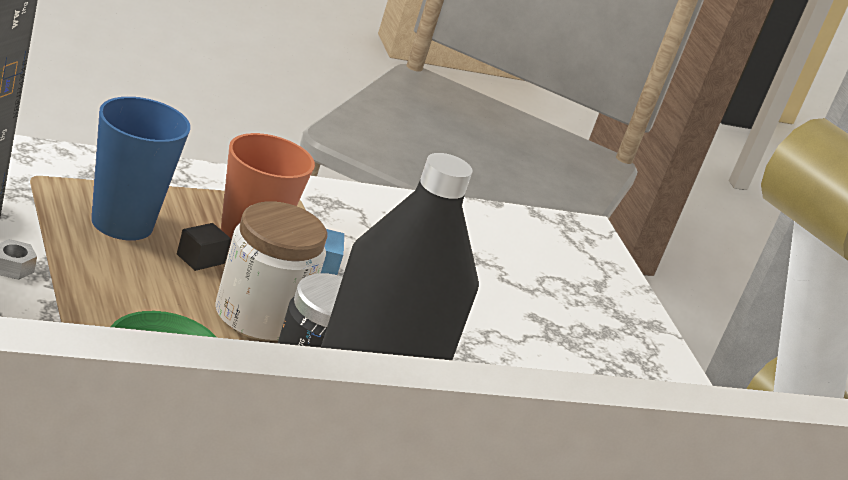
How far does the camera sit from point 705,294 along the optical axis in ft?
10.064

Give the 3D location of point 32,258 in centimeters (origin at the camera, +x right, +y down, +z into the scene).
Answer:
(-33.0, 1.6, 124.1)

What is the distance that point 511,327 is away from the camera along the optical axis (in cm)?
140.3

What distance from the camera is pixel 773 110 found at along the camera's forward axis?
11.420ft

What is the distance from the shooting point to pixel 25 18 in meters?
1.064

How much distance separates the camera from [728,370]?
8.773ft

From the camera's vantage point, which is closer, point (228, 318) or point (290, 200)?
point (228, 318)

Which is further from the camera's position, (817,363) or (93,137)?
(93,137)

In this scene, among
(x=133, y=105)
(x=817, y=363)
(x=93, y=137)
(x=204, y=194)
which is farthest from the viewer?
(x=93, y=137)

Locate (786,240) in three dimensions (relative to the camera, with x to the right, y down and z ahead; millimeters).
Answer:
(624, 1, 2537)

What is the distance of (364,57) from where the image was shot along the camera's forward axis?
11.875 ft

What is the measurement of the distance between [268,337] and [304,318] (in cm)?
11.1

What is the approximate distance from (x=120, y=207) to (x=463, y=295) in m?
0.472

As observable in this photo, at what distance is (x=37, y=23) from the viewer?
325.3cm

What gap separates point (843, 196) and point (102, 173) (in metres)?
0.661

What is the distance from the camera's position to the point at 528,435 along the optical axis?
582 millimetres

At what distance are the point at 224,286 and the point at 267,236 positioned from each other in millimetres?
70
